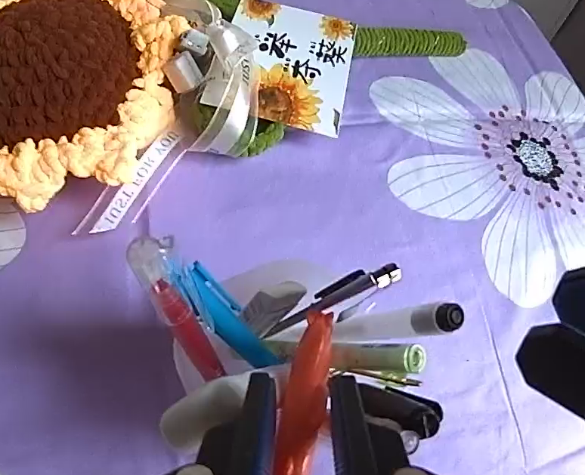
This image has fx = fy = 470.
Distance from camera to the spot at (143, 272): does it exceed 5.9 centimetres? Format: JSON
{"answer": true}
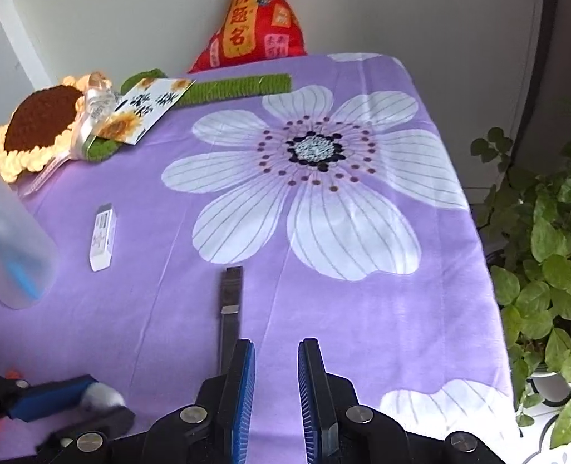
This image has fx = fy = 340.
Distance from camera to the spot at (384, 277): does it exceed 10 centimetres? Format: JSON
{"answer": true}
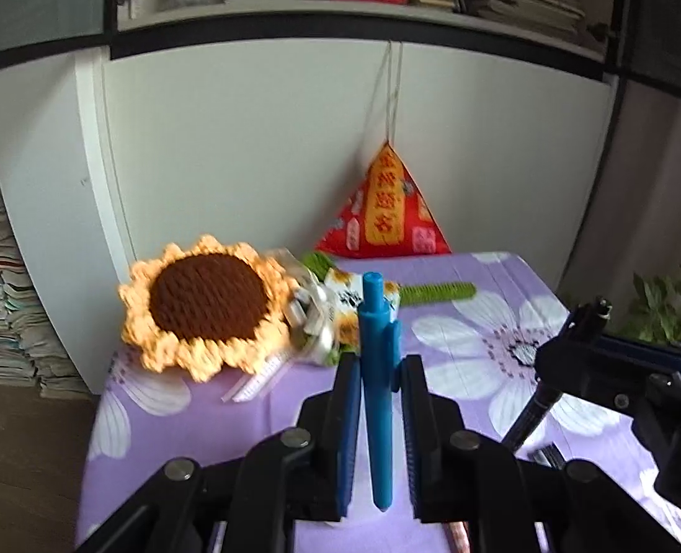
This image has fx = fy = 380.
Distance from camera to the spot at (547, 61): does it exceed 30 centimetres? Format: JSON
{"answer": true}
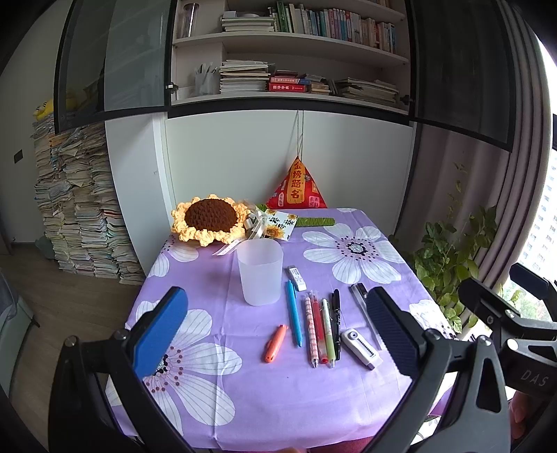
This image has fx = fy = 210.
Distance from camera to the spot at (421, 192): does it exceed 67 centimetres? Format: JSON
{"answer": true}
